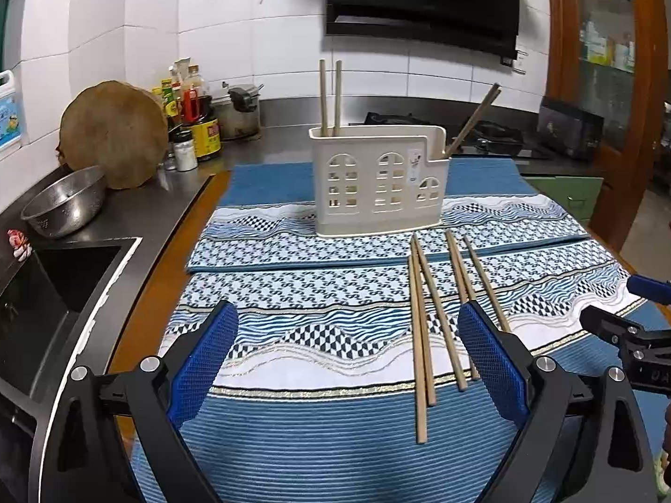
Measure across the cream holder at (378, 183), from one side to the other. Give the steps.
Physical size ≈ 15.5 cm
Edges: (377, 125), (384, 232)
Apparent size = √((384 − 377)² + (232 − 125)²) = 107 px
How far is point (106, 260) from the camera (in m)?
0.365
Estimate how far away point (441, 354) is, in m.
0.245
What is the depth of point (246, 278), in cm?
33.3
